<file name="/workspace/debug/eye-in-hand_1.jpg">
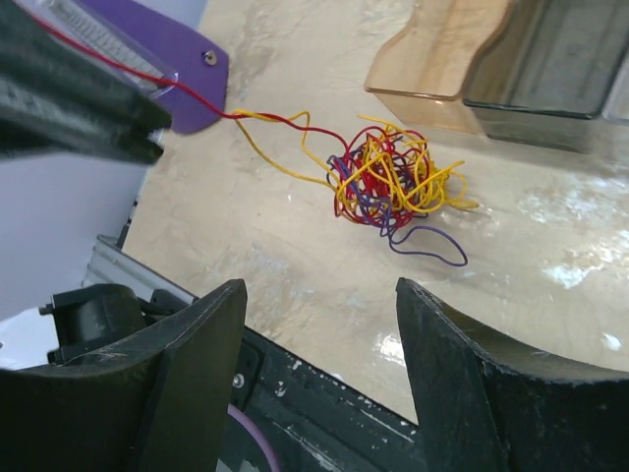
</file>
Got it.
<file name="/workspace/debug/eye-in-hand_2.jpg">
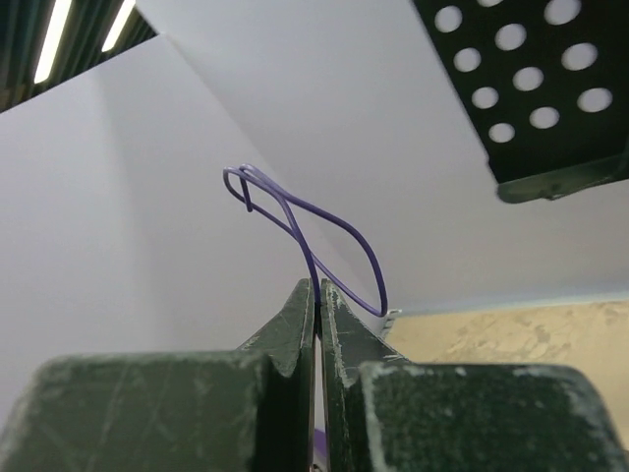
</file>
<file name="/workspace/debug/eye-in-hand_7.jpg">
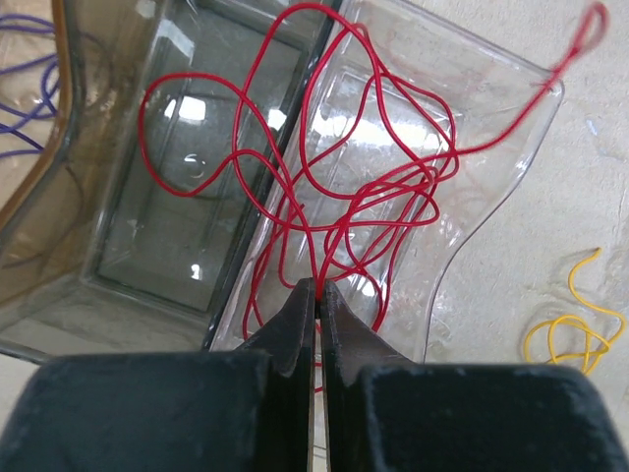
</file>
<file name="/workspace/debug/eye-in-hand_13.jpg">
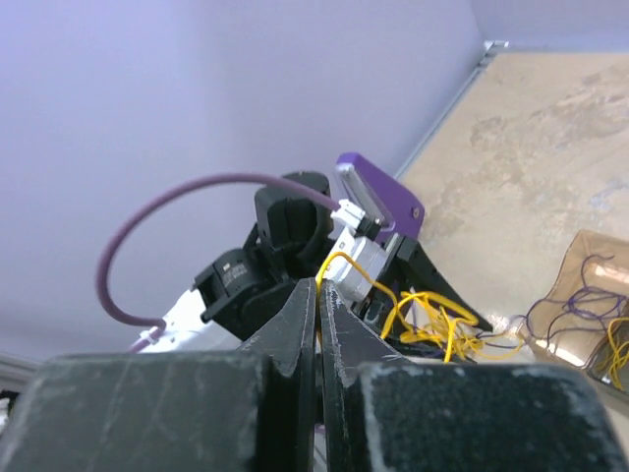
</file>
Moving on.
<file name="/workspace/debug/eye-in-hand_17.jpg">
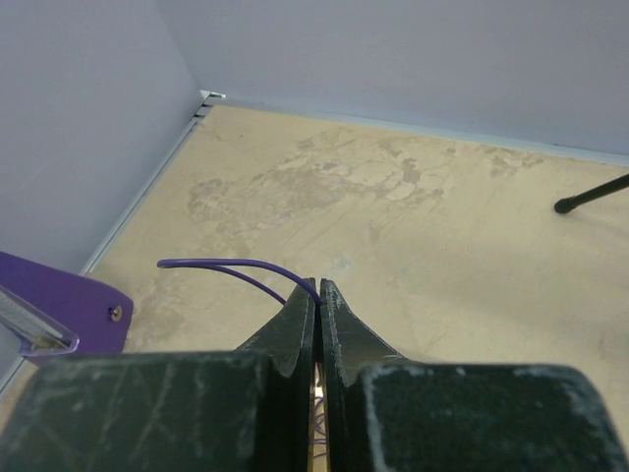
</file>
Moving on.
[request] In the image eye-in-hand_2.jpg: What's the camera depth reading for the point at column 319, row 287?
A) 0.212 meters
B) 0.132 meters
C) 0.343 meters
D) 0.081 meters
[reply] B
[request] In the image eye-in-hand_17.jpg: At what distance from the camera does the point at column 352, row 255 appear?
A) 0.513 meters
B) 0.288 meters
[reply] A
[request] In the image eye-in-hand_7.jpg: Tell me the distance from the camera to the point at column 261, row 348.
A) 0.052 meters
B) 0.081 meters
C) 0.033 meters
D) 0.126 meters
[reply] B
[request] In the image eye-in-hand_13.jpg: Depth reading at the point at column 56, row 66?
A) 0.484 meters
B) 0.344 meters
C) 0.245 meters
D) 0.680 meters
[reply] A
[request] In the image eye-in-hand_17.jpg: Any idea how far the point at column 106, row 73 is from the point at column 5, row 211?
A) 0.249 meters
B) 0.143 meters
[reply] A
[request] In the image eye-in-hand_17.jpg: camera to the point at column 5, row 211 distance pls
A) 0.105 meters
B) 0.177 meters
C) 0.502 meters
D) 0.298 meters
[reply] C
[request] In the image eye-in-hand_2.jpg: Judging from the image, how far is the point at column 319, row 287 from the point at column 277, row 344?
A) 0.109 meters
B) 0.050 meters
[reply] B
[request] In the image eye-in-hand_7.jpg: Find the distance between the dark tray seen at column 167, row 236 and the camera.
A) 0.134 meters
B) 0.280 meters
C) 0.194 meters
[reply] C
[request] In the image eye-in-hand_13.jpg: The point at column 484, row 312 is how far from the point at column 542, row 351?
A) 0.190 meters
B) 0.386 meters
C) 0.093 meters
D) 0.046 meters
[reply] C
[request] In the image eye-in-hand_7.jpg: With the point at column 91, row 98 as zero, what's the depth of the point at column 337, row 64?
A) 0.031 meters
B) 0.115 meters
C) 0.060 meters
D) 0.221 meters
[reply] A
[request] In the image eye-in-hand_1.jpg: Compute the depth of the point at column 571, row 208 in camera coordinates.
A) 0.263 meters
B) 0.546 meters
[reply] A
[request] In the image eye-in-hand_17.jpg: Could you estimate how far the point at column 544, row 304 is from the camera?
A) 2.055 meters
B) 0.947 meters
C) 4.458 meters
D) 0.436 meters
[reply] D
